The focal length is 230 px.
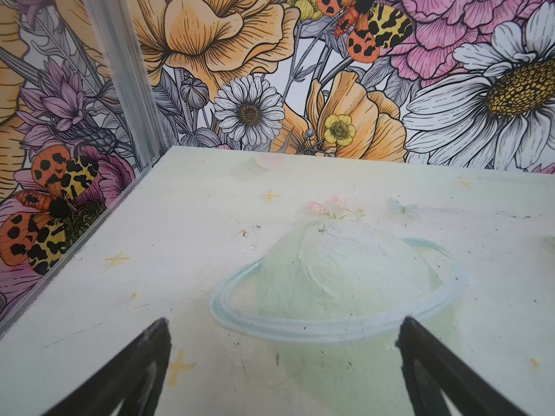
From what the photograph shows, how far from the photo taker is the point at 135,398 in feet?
0.27

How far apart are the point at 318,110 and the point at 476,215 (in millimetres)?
290

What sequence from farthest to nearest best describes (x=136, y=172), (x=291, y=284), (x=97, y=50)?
(x=136, y=172) > (x=97, y=50) > (x=291, y=284)

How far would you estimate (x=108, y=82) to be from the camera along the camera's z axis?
14.73 inches

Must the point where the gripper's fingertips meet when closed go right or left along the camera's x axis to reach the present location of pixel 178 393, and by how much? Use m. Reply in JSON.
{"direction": "left", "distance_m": 0.078}

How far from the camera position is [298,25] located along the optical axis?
343mm

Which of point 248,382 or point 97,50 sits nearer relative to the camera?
point 248,382

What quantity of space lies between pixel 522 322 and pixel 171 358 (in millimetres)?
326

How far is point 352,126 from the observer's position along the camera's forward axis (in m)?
0.42

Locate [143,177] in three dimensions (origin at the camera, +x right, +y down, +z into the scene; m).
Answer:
(-0.215, -0.047, 0.389)

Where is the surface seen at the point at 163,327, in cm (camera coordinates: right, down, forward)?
(-4.3, 4.2, 9.2)

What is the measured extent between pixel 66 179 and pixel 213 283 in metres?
0.25

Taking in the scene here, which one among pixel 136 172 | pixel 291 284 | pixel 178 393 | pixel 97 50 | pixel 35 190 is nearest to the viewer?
pixel 178 393

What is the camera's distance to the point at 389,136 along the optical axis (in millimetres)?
419

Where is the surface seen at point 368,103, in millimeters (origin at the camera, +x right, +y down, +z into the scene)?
(158, -169, 391)

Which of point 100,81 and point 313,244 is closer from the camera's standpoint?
point 313,244

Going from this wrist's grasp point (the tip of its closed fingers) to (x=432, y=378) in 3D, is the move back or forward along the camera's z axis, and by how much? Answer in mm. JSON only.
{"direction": "back", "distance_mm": 19}

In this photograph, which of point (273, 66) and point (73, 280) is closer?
point (73, 280)

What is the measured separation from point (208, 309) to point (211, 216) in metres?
0.13

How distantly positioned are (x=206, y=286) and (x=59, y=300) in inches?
5.41

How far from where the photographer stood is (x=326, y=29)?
0.34 metres

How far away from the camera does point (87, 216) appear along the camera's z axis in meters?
0.36

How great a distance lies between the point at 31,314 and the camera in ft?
0.75

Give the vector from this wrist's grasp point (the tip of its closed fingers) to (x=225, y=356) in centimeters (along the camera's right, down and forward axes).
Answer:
(-4.6, 6.8, 10.6)

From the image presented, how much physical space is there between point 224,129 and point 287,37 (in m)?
0.18

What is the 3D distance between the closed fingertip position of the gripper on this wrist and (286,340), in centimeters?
12.9

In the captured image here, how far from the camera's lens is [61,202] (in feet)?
1.04
